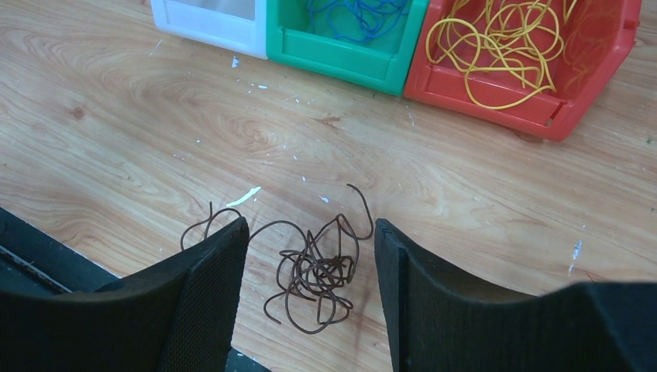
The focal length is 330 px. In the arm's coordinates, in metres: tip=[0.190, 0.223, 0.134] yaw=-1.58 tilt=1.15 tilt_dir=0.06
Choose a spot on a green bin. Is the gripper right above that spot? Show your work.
Green bin: pixel (340, 58)
Where the gripper would land: (341, 251)
Gap right in the image ≈ 0.007 m
Gap up in the image ≈ 0.147 m
Image right, in the arm's axes = (cos(yaw), sin(yaw)) = (cos(-1.58), sin(-1.58)) = (-0.009, -1.000)
Image up, in the arm's axes = (-sin(yaw), cos(yaw)) = (1.000, -0.009)
Move = gap right · image right + gap up · image up = 0.007 · (-0.009, -1.000) + 0.147 · (1.000, -0.009) = (0.147, -0.008) m
Target = tip + move = (0.190, 0.223) + (0.147, -0.008) = (0.337, 0.215) m
Length of the move = √(0.147² + (-0.008)²) = 0.147 m
Lined up (within 0.02 m)? 0.147 ≥ 0.02, so no
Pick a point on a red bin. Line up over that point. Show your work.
Red bin: pixel (589, 101)
Where the gripper would land: (341, 251)
Gap right in the image ≈ 0.170 m
Gap up in the image ≈ 0.089 m
Image right, in the arm's axes = (cos(yaw), sin(yaw)) = (cos(-1.58), sin(-1.58)) = (-0.009, -1.000)
Image up, in the arm's axes = (-sin(yaw), cos(yaw)) = (1.000, -0.009)
Move = gap right · image right + gap up · image up = 0.170 · (-0.009, -1.000) + 0.089 · (1.000, -0.009) = (0.087, -0.171) m
Target = tip + move = (0.190, 0.223) + (0.087, -0.171) = (0.277, 0.052) m
Length of the move = √(0.087² + (-0.171)²) = 0.192 m
Already lined up (within 0.02 m)? 0.192 ≥ 0.02, so no
